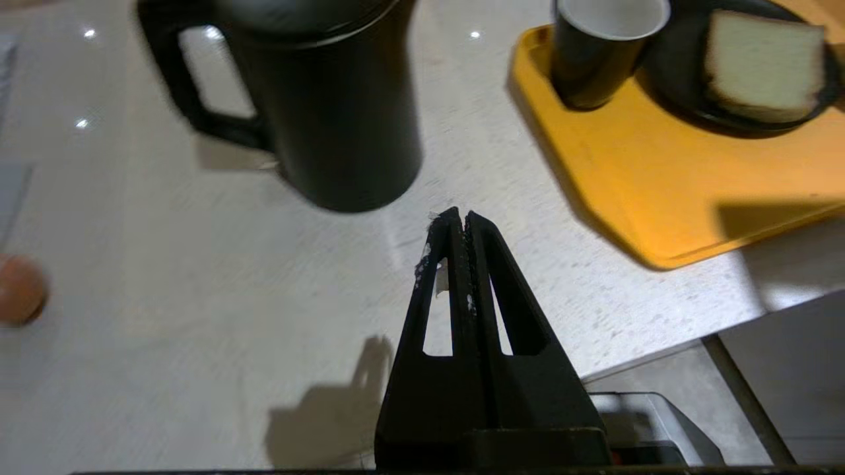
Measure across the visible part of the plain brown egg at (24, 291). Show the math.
Real span ~ 5.4 cm
Endpoints: (24, 256), (24, 324)
Apparent span = 324 - 256 = 68 px
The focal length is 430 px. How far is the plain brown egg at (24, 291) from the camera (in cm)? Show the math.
Depth = focal length * real span / apparent span = 430 * 5.4 / 68 = 34.1 cm
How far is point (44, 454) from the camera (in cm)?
30.3
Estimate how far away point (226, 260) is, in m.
0.37
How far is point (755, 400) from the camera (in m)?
1.04
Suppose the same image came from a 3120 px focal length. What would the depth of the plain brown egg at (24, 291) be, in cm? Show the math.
Depth = focal length * real span / apparent span = 3120 * 5.4 / 68 = 247.8 cm
